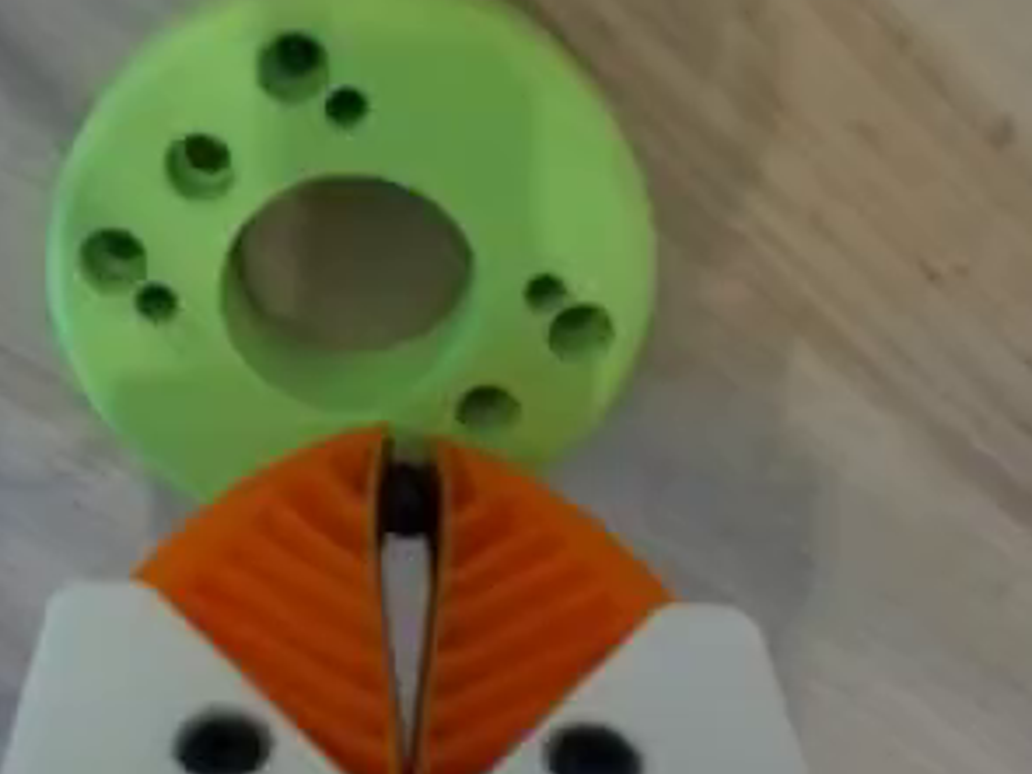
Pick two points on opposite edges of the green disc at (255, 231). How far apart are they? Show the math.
Physical size ≈ 9.1 cm
Endpoints: (45, 254), (644, 190)
Size in the image = √((644 - 45)² + (254 - 190)²) = 602 px
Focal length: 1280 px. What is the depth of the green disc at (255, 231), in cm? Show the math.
Depth = focal length · physical size / size in the image = 1280 · 9.1 / 602 = 19.3 cm
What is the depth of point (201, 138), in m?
0.193
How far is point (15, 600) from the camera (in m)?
0.239
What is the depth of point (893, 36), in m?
0.188
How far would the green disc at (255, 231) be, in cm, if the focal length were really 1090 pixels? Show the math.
Depth = focal length · physical size / size in the image = 1090 · 9.1 / 602 = 16.5 cm
